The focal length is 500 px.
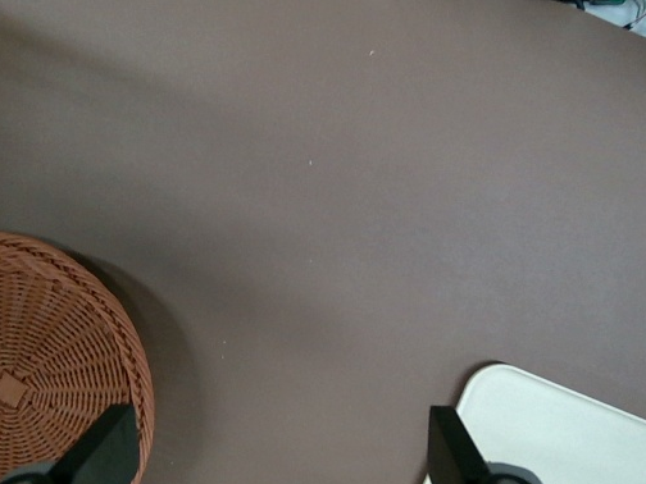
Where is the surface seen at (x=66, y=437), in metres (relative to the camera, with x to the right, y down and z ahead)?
(-0.237, 0.180, 0.451)

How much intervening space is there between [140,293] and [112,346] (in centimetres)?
5.3

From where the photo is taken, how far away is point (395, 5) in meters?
0.448

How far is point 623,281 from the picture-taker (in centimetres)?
44.6

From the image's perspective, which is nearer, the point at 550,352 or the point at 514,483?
the point at 514,483

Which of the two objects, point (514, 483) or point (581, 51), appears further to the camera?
point (581, 51)

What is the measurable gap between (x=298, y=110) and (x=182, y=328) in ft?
0.745

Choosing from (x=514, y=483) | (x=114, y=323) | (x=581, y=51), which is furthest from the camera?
(x=581, y=51)

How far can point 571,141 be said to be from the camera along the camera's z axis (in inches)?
17.51

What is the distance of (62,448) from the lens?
0.453 m

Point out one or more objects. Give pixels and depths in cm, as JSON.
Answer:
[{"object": "empty basket", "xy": [0, 374], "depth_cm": 44.9}]

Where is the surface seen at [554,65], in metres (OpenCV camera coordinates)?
(0.206, -0.157, 0.444)

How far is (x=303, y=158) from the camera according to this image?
1.489ft

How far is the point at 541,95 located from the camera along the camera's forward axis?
0.445m

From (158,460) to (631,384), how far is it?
1.458 feet

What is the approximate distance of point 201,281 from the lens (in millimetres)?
459

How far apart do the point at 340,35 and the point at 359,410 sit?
34.3 centimetres

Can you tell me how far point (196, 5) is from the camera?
0.455m
